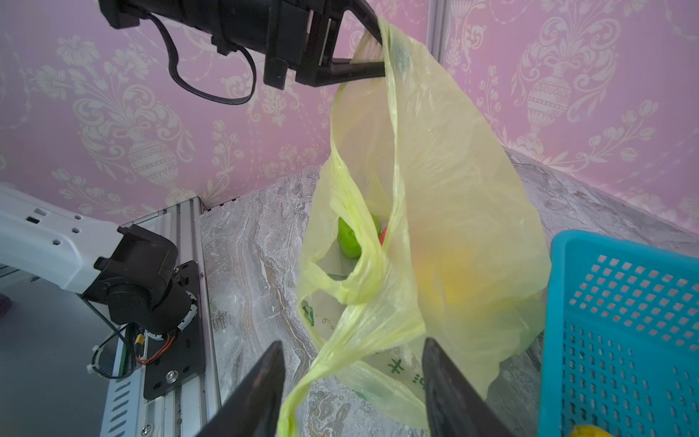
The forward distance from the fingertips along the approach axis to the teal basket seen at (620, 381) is 0.097 m.
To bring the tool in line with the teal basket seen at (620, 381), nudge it right.
